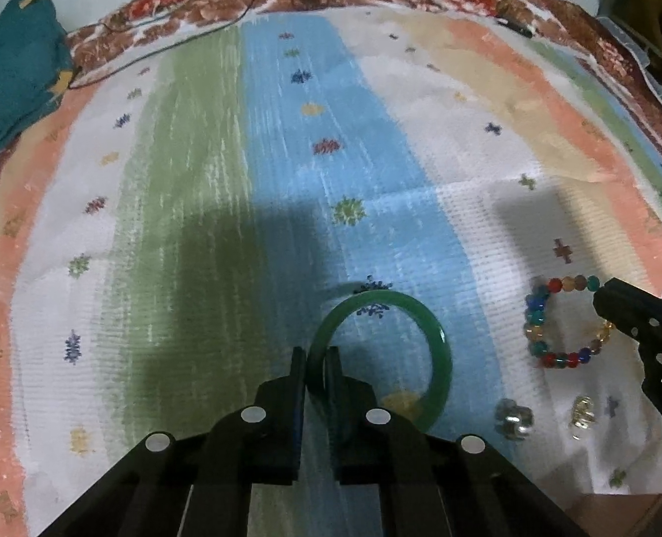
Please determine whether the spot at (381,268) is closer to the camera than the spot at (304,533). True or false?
False

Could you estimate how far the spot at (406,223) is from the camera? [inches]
7.0 inches

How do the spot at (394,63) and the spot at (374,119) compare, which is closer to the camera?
The spot at (374,119)

